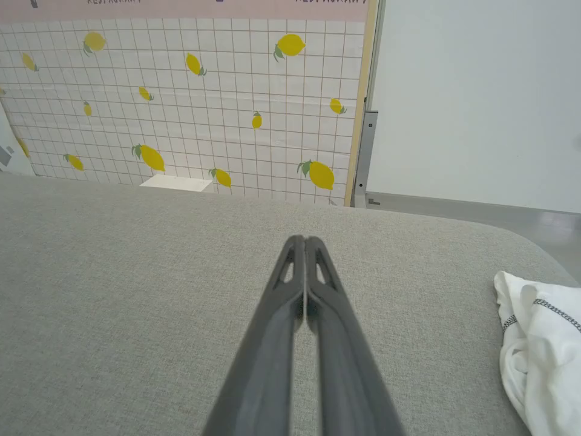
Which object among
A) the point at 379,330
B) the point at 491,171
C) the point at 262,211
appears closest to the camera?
the point at 379,330

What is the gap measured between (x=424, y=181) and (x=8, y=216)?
1058 millimetres

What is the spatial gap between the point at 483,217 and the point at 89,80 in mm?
1367

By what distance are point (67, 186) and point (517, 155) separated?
117.4 centimetres

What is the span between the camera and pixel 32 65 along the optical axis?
0.912 meters

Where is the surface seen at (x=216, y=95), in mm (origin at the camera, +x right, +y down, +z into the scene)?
(-211, -347, 844)

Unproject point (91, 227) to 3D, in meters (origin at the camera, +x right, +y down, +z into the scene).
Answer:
(-0.249, 0.012, 0.371)

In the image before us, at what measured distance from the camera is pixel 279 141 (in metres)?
0.873

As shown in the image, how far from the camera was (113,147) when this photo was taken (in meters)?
1.010

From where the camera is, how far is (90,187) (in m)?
0.472

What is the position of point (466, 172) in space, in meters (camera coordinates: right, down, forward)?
(0.586, -0.150, 0.976)

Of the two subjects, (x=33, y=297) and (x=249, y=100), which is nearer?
(x=33, y=297)

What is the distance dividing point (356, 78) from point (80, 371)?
2.537ft

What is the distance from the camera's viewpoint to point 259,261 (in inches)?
12.74

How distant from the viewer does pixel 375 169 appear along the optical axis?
3.387ft

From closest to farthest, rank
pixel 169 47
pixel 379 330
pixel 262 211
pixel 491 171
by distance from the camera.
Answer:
pixel 379 330, pixel 262 211, pixel 169 47, pixel 491 171

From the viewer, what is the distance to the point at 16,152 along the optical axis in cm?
110.9

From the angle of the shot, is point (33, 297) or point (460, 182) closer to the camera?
point (33, 297)

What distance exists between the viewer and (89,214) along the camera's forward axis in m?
0.400

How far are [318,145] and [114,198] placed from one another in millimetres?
565

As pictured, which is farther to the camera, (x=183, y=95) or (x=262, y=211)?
(x=183, y=95)

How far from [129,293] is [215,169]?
0.735 m

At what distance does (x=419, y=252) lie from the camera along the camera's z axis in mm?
352
